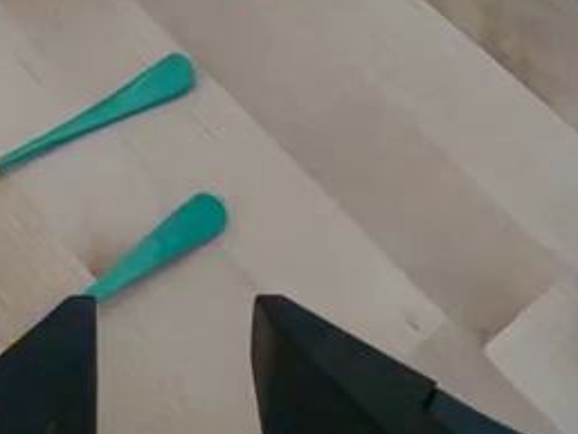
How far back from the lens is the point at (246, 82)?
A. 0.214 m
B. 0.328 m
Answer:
B
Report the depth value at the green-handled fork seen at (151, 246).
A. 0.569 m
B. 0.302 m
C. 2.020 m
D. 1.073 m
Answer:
B
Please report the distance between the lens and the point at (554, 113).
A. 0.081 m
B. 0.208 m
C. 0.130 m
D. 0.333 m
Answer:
D
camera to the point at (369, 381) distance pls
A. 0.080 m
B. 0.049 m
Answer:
A
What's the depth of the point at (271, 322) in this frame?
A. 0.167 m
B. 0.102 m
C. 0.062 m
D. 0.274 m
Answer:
B
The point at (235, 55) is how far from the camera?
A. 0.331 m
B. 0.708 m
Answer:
A
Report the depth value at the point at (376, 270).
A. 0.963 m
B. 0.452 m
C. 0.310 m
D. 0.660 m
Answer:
C
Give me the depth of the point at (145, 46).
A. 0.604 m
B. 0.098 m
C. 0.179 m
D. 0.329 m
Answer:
D
